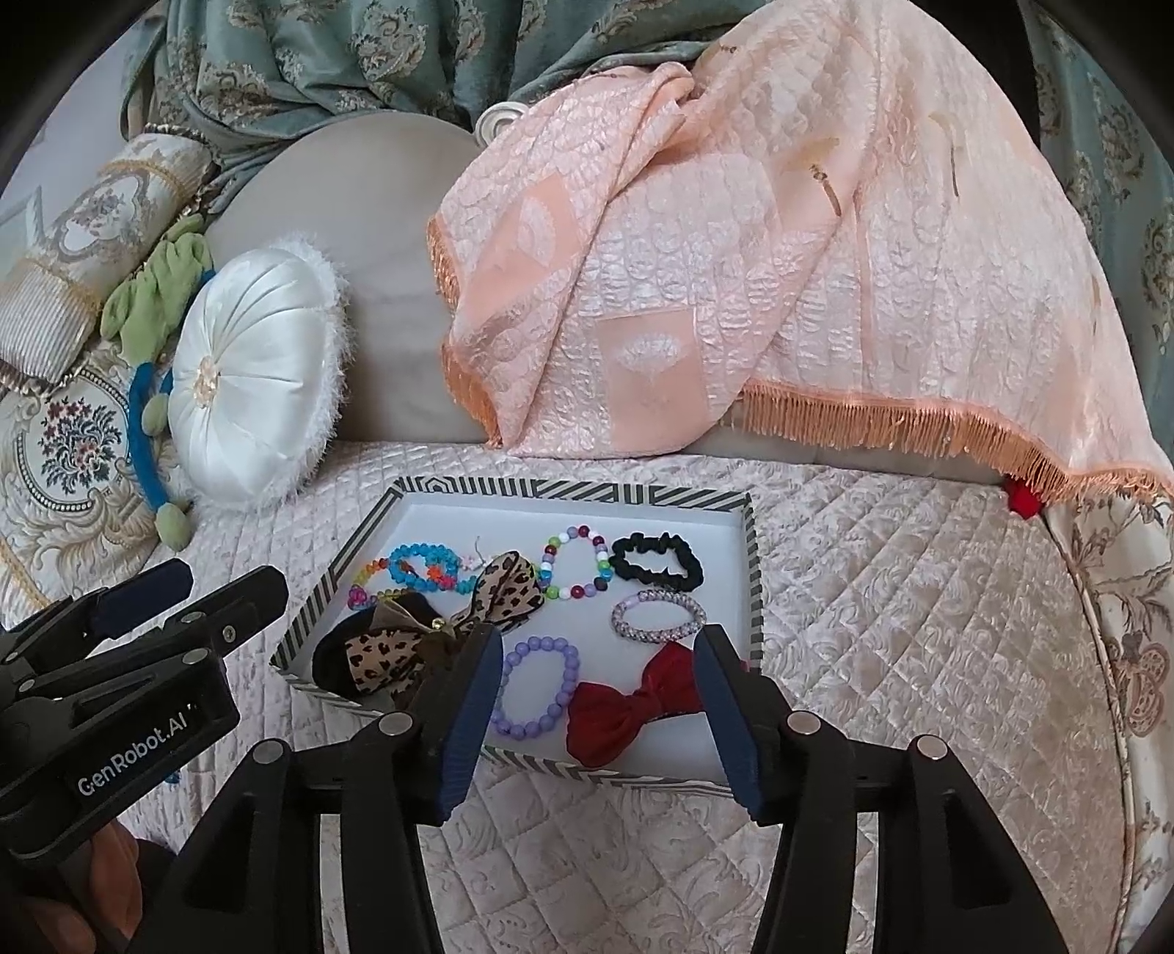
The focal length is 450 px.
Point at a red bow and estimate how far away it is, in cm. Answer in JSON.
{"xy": [605, 720], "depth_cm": 23.9}
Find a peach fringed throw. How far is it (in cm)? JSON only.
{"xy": [817, 233], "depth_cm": 29.1}
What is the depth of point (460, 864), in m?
0.192
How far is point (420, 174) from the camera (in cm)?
39.9
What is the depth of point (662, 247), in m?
0.358
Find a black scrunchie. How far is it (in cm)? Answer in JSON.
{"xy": [633, 544], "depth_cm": 35.6}
